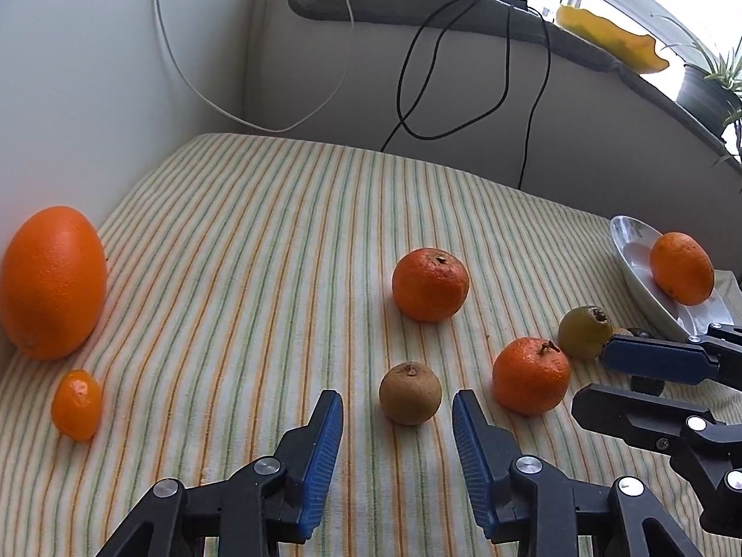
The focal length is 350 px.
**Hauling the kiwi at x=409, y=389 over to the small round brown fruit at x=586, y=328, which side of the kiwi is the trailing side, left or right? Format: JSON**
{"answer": "left"}

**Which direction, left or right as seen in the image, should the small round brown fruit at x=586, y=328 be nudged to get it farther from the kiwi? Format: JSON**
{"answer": "right"}

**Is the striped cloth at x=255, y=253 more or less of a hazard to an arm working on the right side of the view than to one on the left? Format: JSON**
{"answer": "less"}

